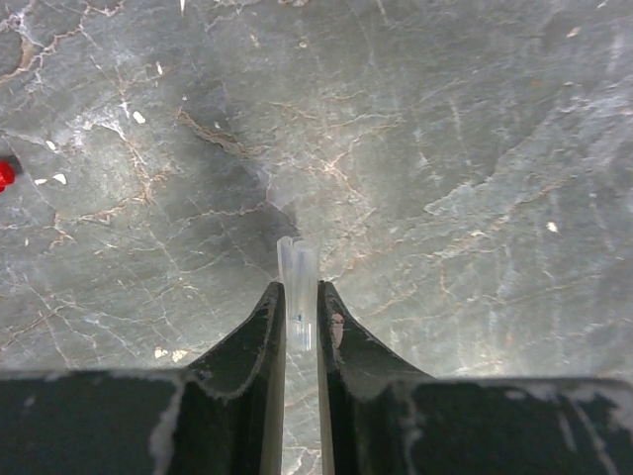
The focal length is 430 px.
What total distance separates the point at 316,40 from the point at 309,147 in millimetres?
33

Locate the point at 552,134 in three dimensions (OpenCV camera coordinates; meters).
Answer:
(0.089, -0.039, 0.163)

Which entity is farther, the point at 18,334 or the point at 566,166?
the point at 566,166

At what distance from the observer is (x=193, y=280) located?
0.509 ft

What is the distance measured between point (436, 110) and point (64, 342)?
15.8 centimetres

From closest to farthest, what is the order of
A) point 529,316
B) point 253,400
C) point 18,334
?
1. point 253,400
2. point 18,334
3. point 529,316

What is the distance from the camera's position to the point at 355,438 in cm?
5.0

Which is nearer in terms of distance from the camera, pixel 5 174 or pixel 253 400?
pixel 253 400

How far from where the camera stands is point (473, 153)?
0.16m

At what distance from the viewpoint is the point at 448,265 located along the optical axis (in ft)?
0.58

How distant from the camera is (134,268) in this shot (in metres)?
0.15

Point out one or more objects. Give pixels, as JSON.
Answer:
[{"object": "small clear pen cap", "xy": [298, 272]}]

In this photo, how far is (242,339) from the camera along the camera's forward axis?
0.307 ft

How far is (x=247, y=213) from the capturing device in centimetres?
14.9

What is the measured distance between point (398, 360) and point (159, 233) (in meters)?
0.10

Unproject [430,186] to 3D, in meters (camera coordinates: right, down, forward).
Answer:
(0.042, -0.019, 0.160)

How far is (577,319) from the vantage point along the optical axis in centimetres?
20.8

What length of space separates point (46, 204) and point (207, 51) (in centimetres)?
7.0
